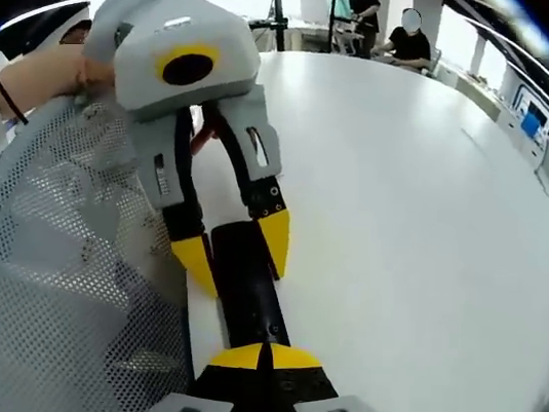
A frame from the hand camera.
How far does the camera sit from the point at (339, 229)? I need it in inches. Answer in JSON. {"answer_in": 7.1}
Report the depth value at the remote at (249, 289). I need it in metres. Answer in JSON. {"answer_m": 0.134}
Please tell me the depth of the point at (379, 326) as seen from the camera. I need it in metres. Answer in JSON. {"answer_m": 0.130}
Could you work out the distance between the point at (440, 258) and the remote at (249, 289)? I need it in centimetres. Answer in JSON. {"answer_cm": 18.2}
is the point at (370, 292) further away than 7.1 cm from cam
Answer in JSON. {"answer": true}
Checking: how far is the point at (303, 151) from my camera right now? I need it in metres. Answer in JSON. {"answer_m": 0.243}
